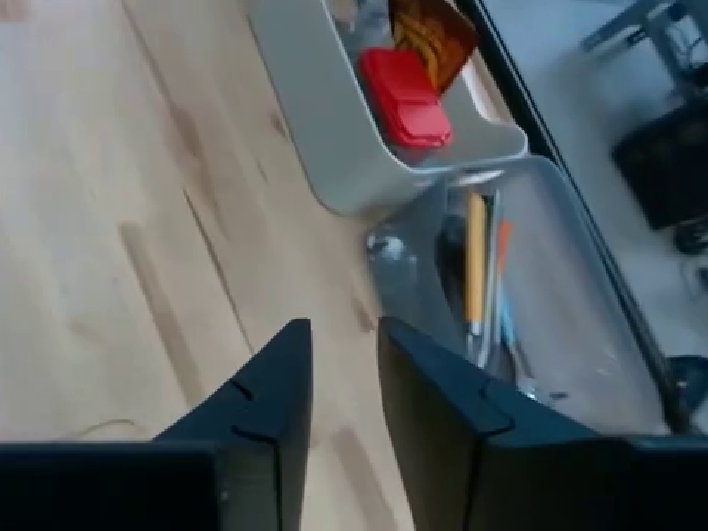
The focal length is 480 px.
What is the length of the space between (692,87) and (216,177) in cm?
326.5

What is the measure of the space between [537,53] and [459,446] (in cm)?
281.2

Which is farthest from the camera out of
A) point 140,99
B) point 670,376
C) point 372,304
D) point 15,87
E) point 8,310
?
point 670,376

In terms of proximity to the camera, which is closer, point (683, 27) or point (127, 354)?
point (127, 354)

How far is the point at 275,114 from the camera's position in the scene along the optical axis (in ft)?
1.09

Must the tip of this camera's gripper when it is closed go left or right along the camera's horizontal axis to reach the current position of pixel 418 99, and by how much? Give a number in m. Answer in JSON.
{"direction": "right", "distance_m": 0.036}

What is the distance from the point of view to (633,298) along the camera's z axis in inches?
19.24

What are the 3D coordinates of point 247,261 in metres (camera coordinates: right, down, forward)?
(-0.065, -0.002, 0.285)

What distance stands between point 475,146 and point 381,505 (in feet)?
0.83

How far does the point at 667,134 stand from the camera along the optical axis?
2.46m

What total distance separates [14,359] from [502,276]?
319 mm

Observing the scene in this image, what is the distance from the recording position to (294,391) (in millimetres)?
72

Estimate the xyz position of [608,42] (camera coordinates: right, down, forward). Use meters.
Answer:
(1.514, -1.340, 3.006)

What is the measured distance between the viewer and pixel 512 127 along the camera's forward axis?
34.9 cm

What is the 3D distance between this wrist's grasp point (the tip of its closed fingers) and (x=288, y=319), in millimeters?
185

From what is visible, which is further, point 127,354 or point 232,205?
point 232,205

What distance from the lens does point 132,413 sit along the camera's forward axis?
0.23 m

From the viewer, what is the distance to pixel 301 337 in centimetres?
9.3

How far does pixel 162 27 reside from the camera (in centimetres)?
30.0

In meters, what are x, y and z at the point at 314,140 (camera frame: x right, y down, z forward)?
(-0.025, -0.078, 0.301)

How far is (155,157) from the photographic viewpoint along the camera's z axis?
0.891 feet

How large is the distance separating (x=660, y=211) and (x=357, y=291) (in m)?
2.71

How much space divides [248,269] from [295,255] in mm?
35

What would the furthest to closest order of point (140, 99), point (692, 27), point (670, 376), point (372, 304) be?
1. point (692, 27)
2. point (670, 376)
3. point (372, 304)
4. point (140, 99)

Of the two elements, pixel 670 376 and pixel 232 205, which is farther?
pixel 670 376

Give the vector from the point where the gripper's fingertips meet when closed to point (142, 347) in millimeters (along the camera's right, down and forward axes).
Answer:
(-109, 24, 128)

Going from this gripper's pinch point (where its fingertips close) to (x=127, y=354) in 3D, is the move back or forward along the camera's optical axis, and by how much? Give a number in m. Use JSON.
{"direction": "forward", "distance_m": 0.122}
